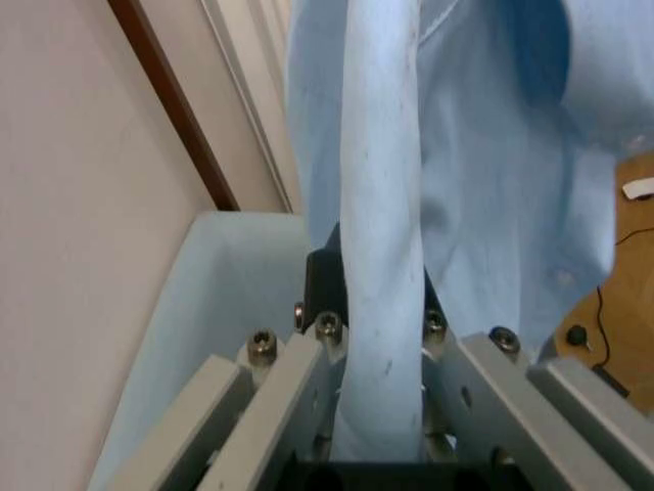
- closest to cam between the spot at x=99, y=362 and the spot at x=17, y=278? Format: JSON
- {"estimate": "spot at x=17, y=278"}
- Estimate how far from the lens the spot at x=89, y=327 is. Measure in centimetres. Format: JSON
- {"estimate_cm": 48.8}
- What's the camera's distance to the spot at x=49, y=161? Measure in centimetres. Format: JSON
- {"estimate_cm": 44.0}
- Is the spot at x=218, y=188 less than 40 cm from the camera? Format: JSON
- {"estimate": false}
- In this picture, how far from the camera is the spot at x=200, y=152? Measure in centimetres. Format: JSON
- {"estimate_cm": 71.3}
